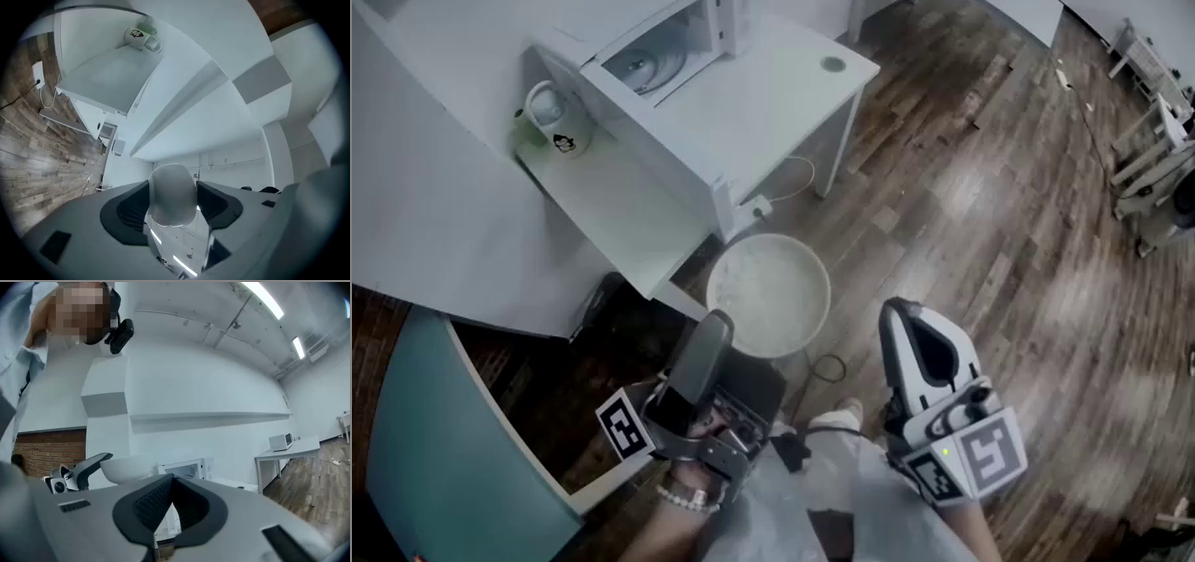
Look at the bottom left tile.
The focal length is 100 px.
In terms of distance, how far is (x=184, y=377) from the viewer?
3.747ft

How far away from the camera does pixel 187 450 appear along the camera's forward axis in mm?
1014

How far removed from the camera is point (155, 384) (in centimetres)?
99.8

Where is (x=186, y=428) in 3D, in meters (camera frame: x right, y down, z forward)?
(0.128, 0.076, 1.094)

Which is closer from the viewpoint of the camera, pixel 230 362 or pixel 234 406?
pixel 234 406

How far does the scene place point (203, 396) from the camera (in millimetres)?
1114

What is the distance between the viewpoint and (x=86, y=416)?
0.723 metres

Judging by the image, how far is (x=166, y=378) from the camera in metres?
1.066

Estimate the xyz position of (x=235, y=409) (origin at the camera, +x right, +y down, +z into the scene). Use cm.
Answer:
(85.8, -17.9, 121.4)

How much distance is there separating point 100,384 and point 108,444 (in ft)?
1.648

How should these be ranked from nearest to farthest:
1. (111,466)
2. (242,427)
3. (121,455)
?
1. (111,466)
2. (121,455)
3. (242,427)

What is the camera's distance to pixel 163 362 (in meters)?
1.153

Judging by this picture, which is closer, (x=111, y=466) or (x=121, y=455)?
(x=111, y=466)

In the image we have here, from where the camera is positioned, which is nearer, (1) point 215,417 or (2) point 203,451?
(2) point 203,451

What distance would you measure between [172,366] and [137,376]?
472mm

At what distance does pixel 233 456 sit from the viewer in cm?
114.9

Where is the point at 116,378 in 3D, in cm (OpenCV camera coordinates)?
(-50.4, -38.1, 71.3)

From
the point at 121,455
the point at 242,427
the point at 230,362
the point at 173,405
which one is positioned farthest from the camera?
the point at 230,362

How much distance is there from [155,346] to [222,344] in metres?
1.440

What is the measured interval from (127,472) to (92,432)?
2.756 feet

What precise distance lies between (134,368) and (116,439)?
33.56 inches

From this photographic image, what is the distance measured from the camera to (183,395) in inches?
40.95

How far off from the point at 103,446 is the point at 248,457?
184.4 centimetres
